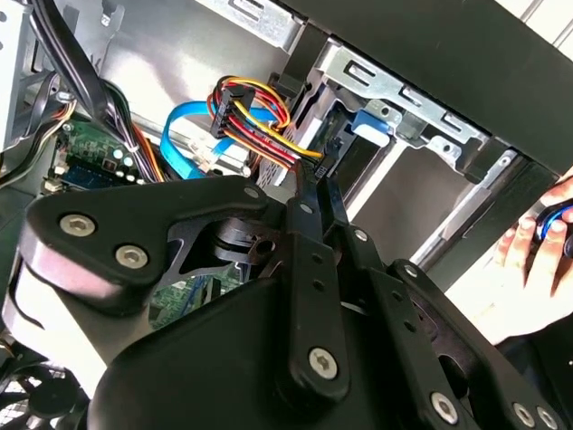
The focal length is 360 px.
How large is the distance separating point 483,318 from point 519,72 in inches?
16.93

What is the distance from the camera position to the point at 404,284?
104 mm

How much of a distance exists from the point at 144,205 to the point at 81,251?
0.021m

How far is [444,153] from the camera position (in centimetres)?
16.4

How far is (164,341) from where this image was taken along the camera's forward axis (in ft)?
0.215

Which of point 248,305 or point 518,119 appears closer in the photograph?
point 248,305

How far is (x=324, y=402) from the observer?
62mm

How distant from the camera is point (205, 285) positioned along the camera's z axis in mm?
356

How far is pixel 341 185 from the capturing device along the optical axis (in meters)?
0.178

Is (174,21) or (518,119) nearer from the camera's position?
(518,119)

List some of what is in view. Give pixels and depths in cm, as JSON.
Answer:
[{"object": "coloured power plug", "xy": [255, 119], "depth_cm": 15.8}]

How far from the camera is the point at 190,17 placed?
0.877 feet

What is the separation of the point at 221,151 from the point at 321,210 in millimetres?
135

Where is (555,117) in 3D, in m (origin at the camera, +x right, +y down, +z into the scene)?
(0.108, -0.039, 0.143)

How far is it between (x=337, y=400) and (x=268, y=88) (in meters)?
0.162

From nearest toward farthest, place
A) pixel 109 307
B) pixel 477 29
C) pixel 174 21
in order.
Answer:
pixel 109 307
pixel 477 29
pixel 174 21

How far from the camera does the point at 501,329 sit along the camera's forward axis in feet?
1.592

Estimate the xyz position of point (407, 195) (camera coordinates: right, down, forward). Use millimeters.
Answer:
(84, -13, 247)
